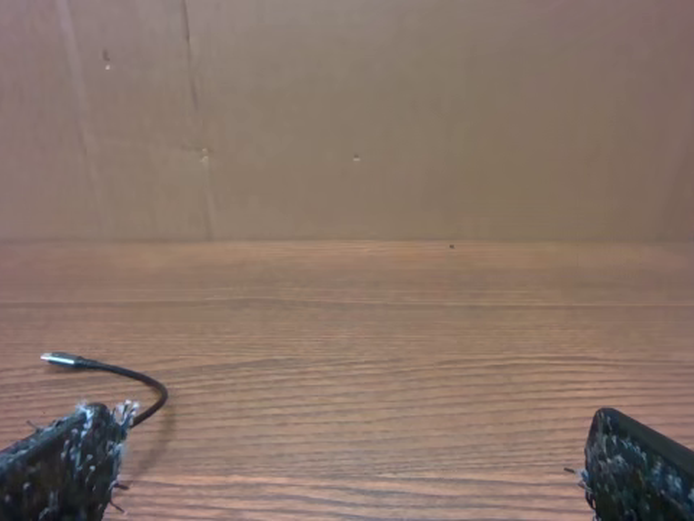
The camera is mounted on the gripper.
The camera is separated from pixel (681, 252) by 58.8 cm.
Measured from the camera, the farther of pixel (658, 410) and pixel (152, 336) is pixel (152, 336).
In this image, the depth of pixel (451, 73) is roughly 54.6 cm.
From the lens, pixel (268, 449) is about 32.0 cm away.
